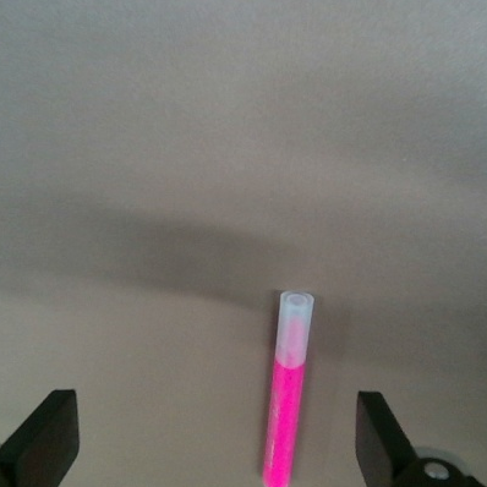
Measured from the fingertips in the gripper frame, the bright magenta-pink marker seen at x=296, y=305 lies 0.032 m to the right, 0.030 m up and 0.052 m forward.
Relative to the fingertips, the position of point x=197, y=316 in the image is higher.
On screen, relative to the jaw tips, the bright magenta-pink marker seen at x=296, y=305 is higher.
